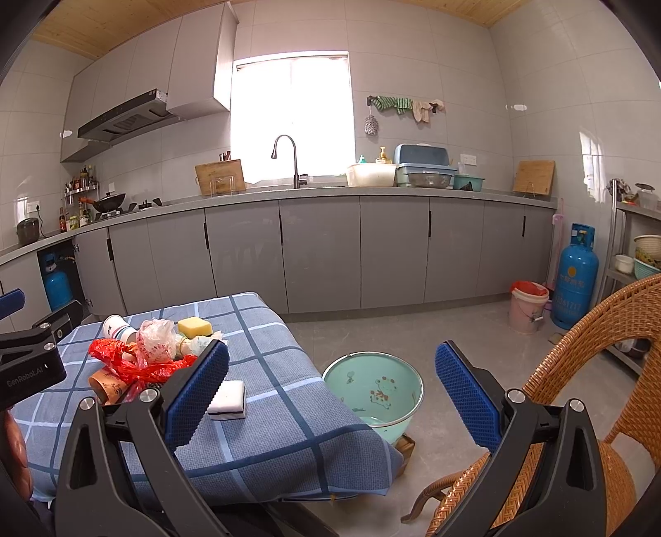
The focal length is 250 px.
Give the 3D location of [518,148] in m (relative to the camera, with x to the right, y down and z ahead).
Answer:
(1.751, -1.158, 1.703)

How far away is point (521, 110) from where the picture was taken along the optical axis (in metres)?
1.490

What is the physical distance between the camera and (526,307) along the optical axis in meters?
1.131

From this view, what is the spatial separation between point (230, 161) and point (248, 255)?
0.757m

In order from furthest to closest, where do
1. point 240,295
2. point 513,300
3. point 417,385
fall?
point 513,300, point 240,295, point 417,385

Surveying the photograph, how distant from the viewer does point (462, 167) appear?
144.7 centimetres

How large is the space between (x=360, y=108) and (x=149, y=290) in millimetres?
1969

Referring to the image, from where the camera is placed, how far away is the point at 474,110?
5.437ft

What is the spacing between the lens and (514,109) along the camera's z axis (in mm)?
1573

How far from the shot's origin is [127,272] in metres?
1.313

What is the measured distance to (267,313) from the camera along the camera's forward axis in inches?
23.48

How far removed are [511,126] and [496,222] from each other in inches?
51.19

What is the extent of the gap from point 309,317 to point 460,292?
3.246 ft

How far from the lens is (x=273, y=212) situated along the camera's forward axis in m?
1.290

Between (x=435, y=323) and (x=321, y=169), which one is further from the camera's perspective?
(x=321, y=169)

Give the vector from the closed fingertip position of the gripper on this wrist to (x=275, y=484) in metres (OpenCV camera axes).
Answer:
(-0.067, 0.215, 0.089)

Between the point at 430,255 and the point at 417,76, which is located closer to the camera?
the point at 430,255

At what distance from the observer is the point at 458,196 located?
4.330 ft

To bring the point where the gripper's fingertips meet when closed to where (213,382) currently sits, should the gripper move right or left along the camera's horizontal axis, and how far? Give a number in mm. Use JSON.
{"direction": "left", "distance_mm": 52}

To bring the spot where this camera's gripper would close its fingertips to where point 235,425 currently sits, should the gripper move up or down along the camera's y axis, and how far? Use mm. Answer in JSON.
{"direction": "down", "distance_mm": 166}

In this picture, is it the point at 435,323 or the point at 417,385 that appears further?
the point at 435,323

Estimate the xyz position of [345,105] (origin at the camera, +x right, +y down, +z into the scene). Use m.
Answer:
(0.110, -1.254, 1.639)

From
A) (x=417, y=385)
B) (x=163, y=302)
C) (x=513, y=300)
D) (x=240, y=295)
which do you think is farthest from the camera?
(x=163, y=302)

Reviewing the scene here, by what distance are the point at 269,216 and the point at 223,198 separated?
28.0 centimetres

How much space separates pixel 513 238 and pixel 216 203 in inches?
74.64

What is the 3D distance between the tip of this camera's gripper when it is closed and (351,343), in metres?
1.226

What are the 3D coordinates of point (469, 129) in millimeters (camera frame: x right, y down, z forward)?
(1195, -1226, 1715)
